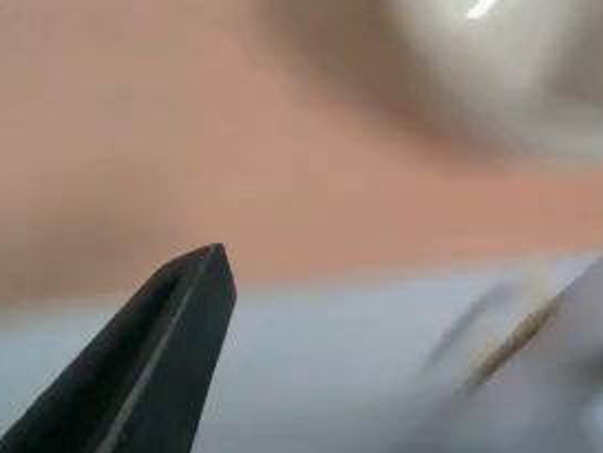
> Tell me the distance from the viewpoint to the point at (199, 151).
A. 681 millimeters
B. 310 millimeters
B
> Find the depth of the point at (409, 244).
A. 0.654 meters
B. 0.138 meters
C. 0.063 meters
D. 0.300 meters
D
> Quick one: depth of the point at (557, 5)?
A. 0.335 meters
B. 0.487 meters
A
